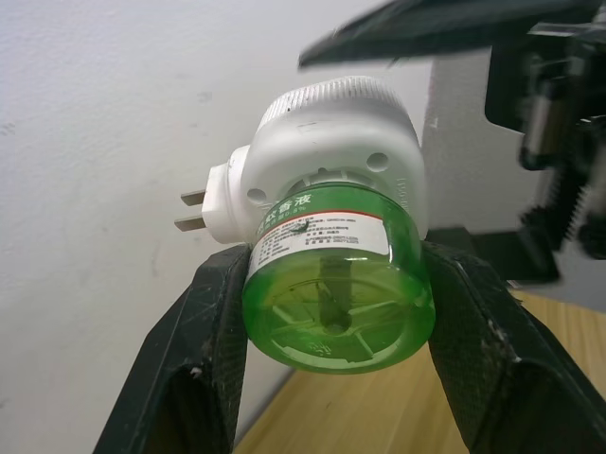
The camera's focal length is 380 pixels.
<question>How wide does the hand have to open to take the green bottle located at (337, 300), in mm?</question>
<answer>37</answer>
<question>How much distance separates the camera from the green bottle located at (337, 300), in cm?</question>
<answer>8</answer>
